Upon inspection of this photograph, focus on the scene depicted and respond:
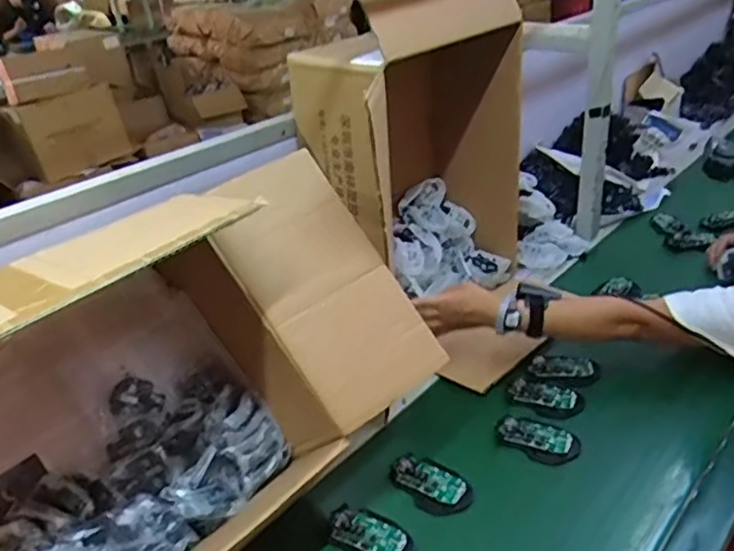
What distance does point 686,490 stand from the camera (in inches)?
31.48

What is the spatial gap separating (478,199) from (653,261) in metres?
0.385

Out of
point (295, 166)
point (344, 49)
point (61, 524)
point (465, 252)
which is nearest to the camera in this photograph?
point (61, 524)

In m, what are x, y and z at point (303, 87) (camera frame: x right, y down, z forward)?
(-0.100, -0.297, 1.014)

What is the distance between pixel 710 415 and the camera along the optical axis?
3.011 feet

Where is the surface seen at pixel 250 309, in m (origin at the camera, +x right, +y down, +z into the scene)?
(-0.141, 0.041, 0.774)

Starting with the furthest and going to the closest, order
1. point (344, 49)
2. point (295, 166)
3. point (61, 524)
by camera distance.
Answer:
point (344, 49) > point (295, 166) > point (61, 524)

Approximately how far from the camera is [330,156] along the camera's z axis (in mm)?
1028

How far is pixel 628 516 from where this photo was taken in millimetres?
800

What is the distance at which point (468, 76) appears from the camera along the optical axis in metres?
1.148

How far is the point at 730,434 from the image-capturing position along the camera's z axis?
2.924ft

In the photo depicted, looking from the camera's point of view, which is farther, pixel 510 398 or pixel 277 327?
pixel 510 398

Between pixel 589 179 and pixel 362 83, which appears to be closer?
pixel 362 83

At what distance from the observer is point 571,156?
158.5cm

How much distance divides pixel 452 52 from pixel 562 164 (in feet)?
2.056

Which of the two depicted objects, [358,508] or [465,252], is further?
[465,252]

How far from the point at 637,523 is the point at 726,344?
32.3 cm

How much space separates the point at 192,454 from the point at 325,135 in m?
0.518

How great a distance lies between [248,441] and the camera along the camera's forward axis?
0.826m

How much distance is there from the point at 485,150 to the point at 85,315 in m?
0.801

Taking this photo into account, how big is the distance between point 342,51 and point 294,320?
0.425 meters

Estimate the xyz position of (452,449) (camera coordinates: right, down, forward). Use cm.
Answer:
(11.7, 23.8, 87.9)

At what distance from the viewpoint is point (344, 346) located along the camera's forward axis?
761 millimetres
